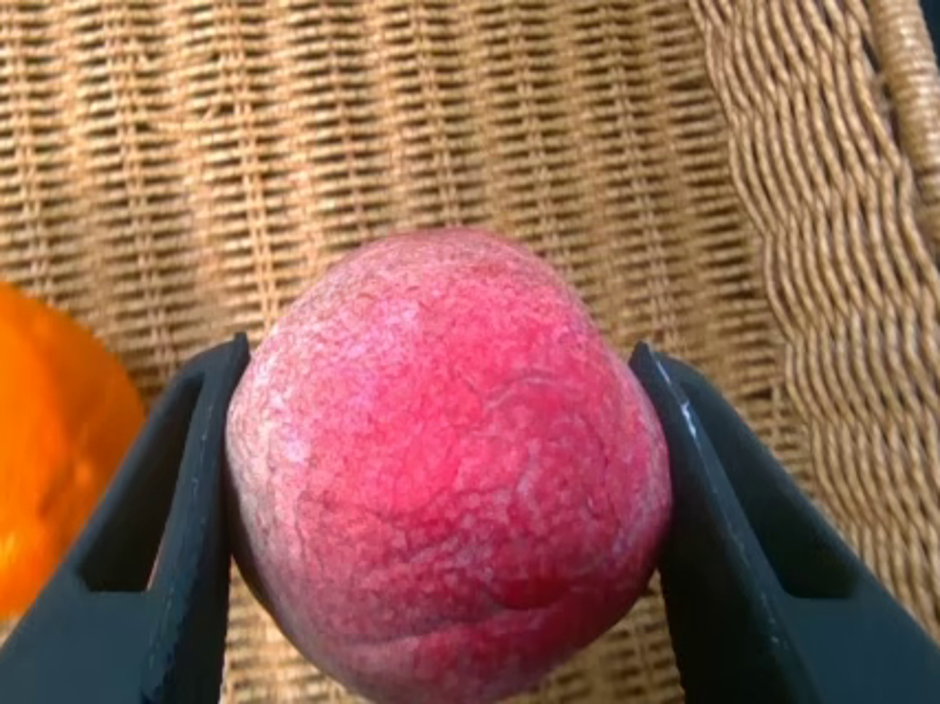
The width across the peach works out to 6 cm.
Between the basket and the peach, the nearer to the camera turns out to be the peach.
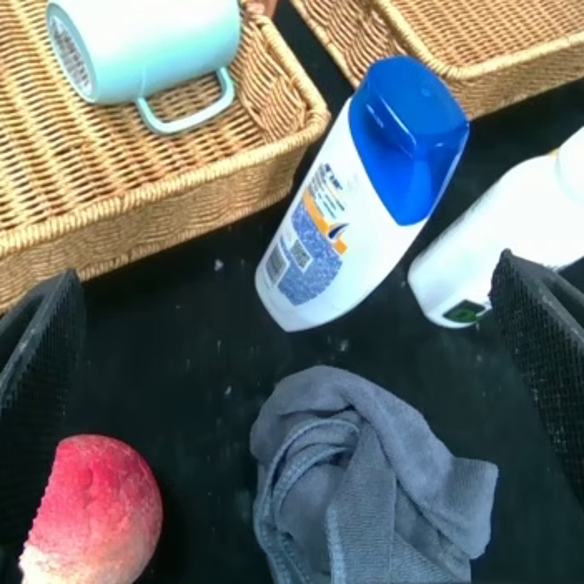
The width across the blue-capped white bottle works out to 5 cm.
